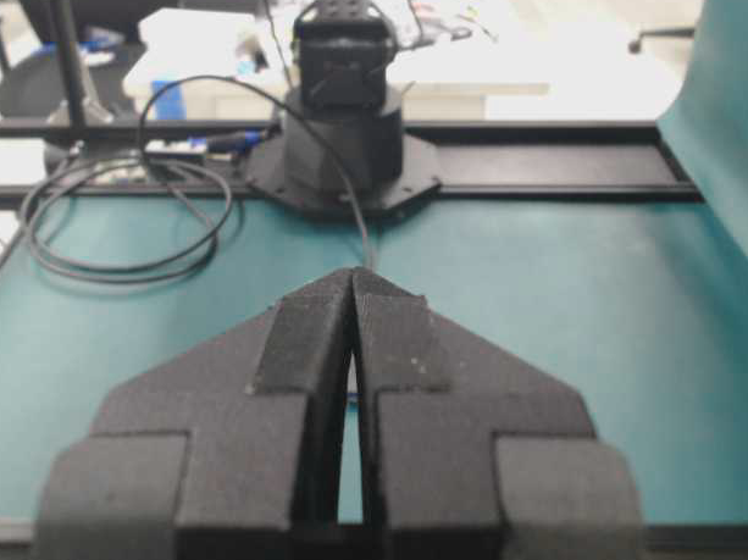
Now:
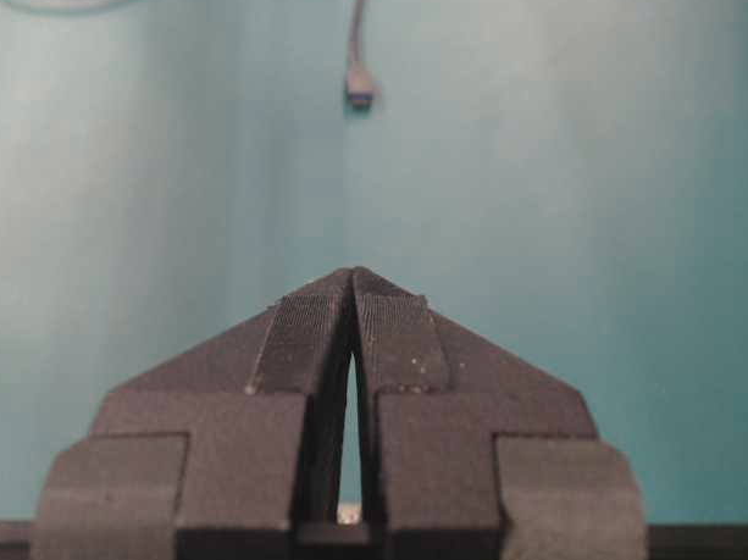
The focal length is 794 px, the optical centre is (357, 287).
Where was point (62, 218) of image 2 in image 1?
[6, 447]
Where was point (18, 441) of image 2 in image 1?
out of view
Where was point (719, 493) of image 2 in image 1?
out of view
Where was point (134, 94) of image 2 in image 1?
[99, 342]
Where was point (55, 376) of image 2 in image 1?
out of view
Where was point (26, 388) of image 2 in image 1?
out of view
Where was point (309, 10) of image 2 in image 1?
[270, 293]
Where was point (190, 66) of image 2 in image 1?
[156, 325]
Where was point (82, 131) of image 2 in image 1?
[43, 368]
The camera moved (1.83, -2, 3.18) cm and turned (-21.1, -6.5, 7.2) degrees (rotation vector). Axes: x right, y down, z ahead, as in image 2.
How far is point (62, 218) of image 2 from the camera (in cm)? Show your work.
Same point in image 1: (6, 447)
Lens distortion: small
Corrected for the turn = (6, 447) rotated by (21.1, 6.5, -7.2) degrees = (117, 186)
Shift in x = 117 − 62 = 55 px
Pixels from centre = 117 − 357 = -240 px
Depth = (focal length × move right − pixels from centre × move ahead) ÷ shift = (794 × 1.83 − (-240) × 3.18) ÷ 55 = (1453.02 − (-763.2)) ÷ 55 = 2216.22 ÷ 55 = 40.3 cm
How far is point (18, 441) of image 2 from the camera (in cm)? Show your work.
Same point in image 1: out of view, so can't triangulate
Depth ≈ 35.0 cm
